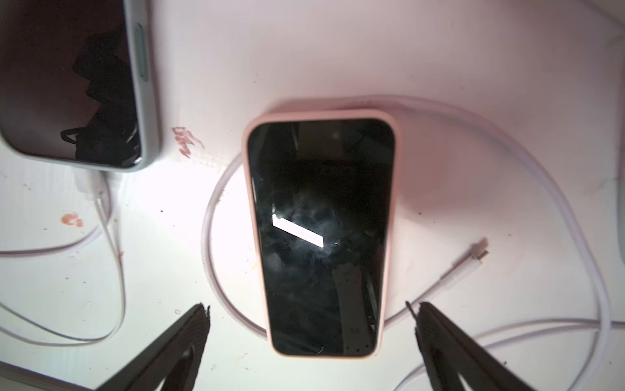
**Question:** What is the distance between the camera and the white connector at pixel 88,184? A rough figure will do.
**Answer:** 116 mm

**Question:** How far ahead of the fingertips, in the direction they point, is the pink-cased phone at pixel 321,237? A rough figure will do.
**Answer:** 35 mm

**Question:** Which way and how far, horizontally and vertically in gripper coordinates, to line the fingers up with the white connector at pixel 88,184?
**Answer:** Left 118 mm and up 39 mm

